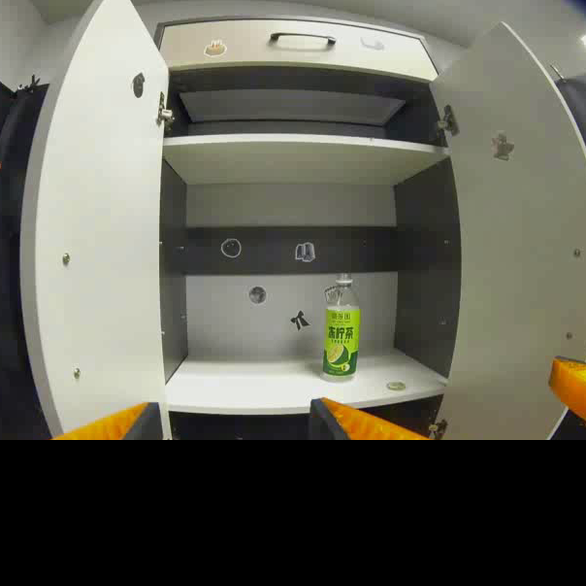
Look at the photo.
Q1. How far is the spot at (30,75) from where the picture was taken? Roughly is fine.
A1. 80cm

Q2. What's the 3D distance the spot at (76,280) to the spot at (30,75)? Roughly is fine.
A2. 132cm

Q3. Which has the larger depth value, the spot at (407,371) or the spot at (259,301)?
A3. The spot at (259,301)

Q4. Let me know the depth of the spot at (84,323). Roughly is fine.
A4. 19cm

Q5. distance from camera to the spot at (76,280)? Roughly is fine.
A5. 19cm

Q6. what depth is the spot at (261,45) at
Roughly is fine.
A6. 47cm

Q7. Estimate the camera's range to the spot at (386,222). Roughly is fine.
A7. 74cm

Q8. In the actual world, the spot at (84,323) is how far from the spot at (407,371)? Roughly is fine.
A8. 57cm

